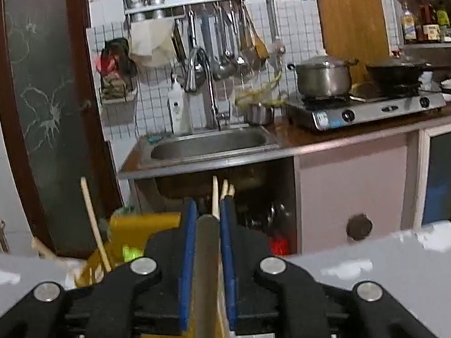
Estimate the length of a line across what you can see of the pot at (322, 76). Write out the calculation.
Actual size ≈ 17.1 cm
Edges: (322, 55), (325, 97)
Apparent size = √((325 - 322)² + (97 - 55)²) = 42 px
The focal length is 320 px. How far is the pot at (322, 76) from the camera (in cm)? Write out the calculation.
Depth = focal length · actual size / apparent size = 320 · 17.1 / 42 = 130.3 cm
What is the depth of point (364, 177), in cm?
115.7
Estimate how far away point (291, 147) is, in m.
1.057
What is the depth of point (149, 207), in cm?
115.2
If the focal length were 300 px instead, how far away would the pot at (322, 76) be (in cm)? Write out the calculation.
Depth = focal length · actual size / apparent size = 300 · 17.1 / 42 = 122.1 cm
